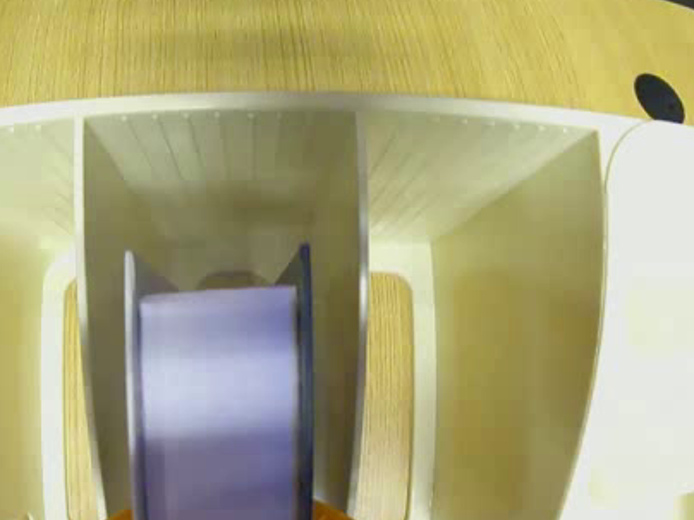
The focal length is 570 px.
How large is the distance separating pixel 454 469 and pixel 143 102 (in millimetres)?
258

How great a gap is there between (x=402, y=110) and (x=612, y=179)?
0.076 meters

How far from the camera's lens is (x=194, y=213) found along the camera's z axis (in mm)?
231

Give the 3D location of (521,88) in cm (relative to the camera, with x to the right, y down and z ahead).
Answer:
(13.1, -13.8, 36.8)

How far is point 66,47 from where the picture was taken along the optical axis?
32.5 centimetres

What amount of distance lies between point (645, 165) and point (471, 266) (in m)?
0.123

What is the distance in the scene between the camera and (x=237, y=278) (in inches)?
12.01

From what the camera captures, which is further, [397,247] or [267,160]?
[397,247]

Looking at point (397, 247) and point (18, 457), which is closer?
point (18, 457)

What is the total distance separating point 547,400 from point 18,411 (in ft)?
0.852

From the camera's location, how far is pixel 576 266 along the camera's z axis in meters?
0.185

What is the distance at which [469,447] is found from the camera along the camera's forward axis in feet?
0.873

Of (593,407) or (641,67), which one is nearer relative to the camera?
(593,407)

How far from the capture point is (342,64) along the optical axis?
1.146 ft

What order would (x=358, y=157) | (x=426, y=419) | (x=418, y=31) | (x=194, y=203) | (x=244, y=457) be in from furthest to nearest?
1. (x=418, y=31)
2. (x=426, y=419)
3. (x=194, y=203)
4. (x=358, y=157)
5. (x=244, y=457)

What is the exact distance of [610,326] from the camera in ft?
0.552

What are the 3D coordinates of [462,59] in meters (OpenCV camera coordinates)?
(0.089, -0.160, 0.365)

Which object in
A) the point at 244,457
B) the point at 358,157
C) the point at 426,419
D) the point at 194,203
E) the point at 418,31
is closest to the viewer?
the point at 244,457

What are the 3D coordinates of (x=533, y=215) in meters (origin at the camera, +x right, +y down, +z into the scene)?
(0.076, -0.021, 0.213)

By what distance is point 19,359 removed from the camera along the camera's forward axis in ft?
0.832

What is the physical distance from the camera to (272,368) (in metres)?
0.110

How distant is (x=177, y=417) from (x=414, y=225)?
20.1 cm

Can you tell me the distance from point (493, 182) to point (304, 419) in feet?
0.482
